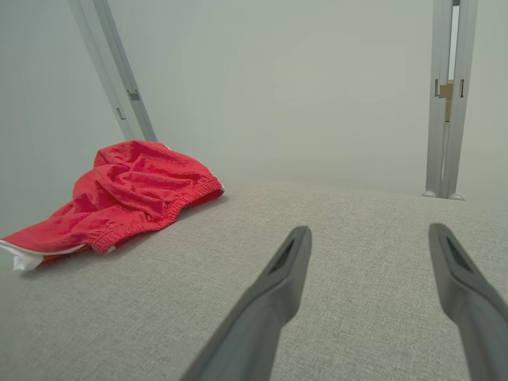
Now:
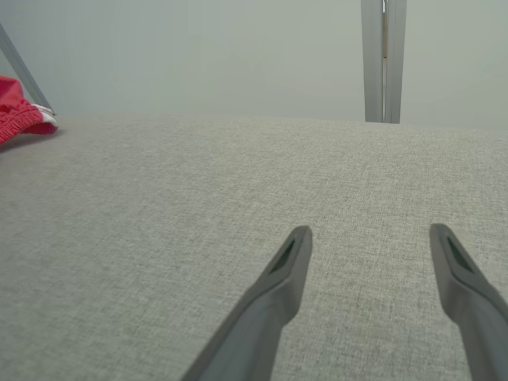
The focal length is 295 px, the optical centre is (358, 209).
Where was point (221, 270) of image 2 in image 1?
[375, 305]
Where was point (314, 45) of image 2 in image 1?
[387, 130]
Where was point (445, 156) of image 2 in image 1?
[506, 235]
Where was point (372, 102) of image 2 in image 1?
[433, 176]
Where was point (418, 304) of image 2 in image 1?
hidden
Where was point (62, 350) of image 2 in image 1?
[295, 344]
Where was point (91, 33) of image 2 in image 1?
[210, 113]
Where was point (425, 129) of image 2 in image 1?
[488, 211]
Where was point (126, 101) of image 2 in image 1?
[227, 164]
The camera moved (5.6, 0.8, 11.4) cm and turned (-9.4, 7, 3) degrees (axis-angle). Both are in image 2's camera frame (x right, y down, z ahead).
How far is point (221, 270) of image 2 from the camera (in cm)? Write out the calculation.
In image 1: (375, 305)
Lens distortion: small
Corrected for the turn = (375, 305) rotated by (9.4, -7, -3) degrees = (342, 254)
Disparity in x = 342 - 221 = 121 px
Pixels from centre = 342 - 358 = -16 px
Depth = (focal length * move right - pixels from centre * move ahead) / disparity = (295 * 5.6 - (-16) * 11.4) / 121 = (1652 - (-182.4)) / 121 = 1834.4 / 121 = 15.2 cm
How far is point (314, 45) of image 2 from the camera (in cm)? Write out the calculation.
In image 1: (387, 130)
Lens distortion: small
Corrected for the turn = (387, 130) rotated by (9.4, -7, -3) degrees = (346, 75)
Disparity in x = 346 - 314 = 32 px
Pixels from centre = 346 - 358 = -12 px
Depth = (focal length * move right - pixels from centre * move ahead) / disparity = (295 * 5.6 - (-12) * 11.4) / 32 = (1652 - (-136.8)) / 32 = 1788.8 / 32 = 55.9 cm
